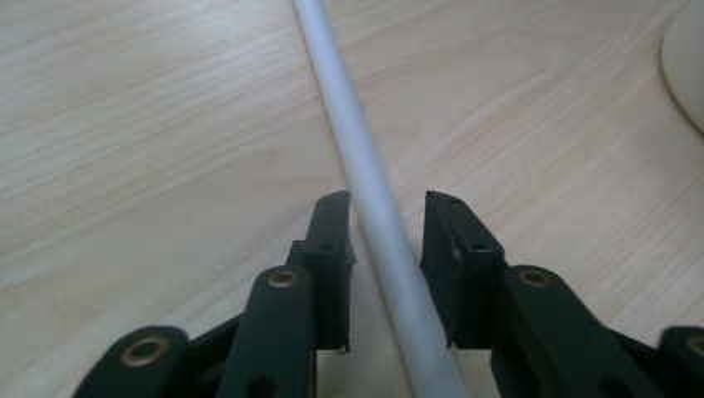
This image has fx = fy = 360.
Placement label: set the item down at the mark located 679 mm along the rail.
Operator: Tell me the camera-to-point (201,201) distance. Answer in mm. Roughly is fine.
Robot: 123 mm
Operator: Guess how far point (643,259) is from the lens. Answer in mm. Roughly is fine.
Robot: 120 mm
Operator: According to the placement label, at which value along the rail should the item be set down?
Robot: The item should be set down at the 679 mm mark.
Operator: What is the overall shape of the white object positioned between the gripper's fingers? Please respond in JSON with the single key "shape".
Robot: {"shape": "long, straight cylinder"}
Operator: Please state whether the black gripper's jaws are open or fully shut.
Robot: The gripper's jaws are open.
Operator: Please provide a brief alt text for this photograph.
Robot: A black robotic gripper is positioned over a white rod-like object on a light wood-grain surface.
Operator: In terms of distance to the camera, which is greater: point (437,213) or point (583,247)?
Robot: Point (583,247)
